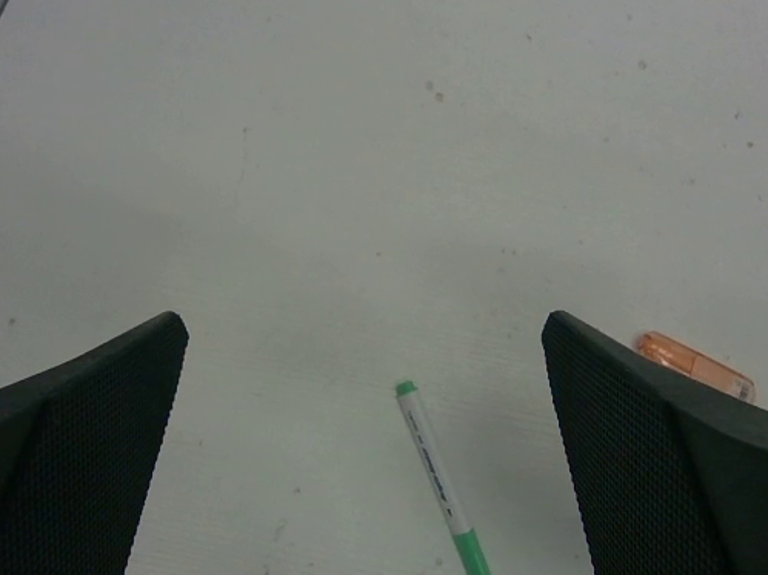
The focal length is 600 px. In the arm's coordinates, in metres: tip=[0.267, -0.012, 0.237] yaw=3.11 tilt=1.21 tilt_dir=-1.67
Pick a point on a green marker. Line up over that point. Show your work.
Green marker: at (442, 483)
Going straight down, the gripper lands at: (306, 429)
Gap right in the picture ≈ 0.081 m
Gap up in the picture ≈ -0.030 m
Picture right, in the arm's axes = (cos(yaw), sin(yaw)) = (cos(3.11), sin(3.11)) = (-1.000, 0.032)
Picture up, in the arm's axes = (-sin(yaw), cos(yaw)) = (-0.032, -1.000)
Move = gap right · picture right + gap up · picture up = 0.081 · (-1.000, 0.032) + (-0.030) · (-0.032, -1.000) = (-0.080, 0.033) m
New position = tip + move = (0.267, -0.012) + (-0.080, 0.033) = (0.187, 0.021) m
Length of the move = √((-0.080)² + 0.033²) = 0.087 m
Lined up before the move (within 0.02 m)? 0.087 ≥ 0.02, so no
